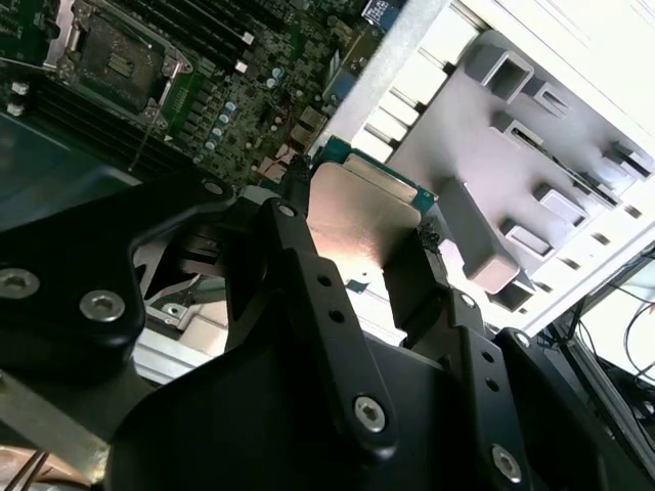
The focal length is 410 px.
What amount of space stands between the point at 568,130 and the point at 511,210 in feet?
0.29

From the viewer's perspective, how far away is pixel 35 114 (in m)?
0.35

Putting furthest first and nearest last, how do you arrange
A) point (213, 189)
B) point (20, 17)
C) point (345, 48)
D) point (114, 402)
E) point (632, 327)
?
1. point (632, 327)
2. point (20, 17)
3. point (345, 48)
4. point (213, 189)
5. point (114, 402)

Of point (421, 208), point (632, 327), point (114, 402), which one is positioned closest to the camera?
point (114, 402)

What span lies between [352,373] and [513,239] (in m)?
0.40

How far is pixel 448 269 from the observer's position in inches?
17.95

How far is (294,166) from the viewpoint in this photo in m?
0.14

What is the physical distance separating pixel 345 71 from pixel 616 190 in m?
0.33

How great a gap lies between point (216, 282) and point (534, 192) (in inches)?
12.51

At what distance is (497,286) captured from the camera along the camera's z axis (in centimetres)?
29.1

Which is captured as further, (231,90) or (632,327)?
(632,327)

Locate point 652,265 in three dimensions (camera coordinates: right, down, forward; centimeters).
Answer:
(105.9, 7.1, 130.1)

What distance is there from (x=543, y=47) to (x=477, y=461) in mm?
373

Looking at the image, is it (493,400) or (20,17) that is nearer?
(493,400)

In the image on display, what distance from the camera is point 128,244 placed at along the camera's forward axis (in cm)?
7.7

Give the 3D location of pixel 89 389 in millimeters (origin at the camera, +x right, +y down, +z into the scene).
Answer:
(-36, 22, 61)

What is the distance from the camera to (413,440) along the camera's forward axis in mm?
69

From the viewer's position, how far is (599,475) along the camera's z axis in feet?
0.25

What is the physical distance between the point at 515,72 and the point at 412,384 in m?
0.32

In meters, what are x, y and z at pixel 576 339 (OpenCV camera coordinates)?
(0.755, 0.288, 1.210)

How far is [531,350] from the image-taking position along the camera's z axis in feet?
0.35

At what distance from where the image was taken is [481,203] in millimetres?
410

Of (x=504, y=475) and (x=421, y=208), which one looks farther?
(x=421, y=208)
